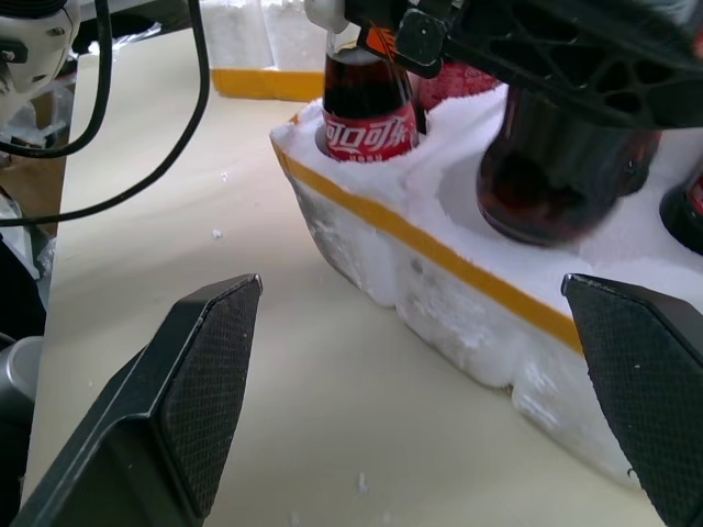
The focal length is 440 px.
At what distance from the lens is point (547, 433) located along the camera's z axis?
8.55 inches

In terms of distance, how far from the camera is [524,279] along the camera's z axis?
0.542 ft

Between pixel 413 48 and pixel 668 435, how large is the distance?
0.092 meters

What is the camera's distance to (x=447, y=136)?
23.5cm

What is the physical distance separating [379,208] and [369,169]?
30 mm

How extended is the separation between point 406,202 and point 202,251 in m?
0.203

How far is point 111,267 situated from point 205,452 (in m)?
0.323

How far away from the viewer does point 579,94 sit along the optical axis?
8.7 cm

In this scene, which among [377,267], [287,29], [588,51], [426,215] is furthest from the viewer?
[287,29]

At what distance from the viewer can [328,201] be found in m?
0.230

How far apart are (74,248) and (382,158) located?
0.290 metres

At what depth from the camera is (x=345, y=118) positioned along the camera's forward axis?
21.4cm

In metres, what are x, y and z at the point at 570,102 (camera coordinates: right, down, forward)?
(0.047, -0.034, 0.090)

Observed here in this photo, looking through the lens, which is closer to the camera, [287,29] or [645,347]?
[645,347]

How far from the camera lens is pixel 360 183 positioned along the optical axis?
0.673 ft

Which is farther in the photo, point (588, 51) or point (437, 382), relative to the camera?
point (437, 382)

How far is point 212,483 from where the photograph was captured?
70 mm

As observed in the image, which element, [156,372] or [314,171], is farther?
[314,171]

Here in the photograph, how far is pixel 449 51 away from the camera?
9.5 cm

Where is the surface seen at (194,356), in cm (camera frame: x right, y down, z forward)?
(-2.3, 1.4, 6.6)

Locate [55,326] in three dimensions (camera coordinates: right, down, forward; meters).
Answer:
(-0.212, 0.046, 0.312)

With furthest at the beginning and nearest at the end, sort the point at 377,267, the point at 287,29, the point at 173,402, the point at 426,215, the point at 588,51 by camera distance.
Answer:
the point at 287,29 > the point at 377,267 > the point at 426,215 > the point at 588,51 > the point at 173,402
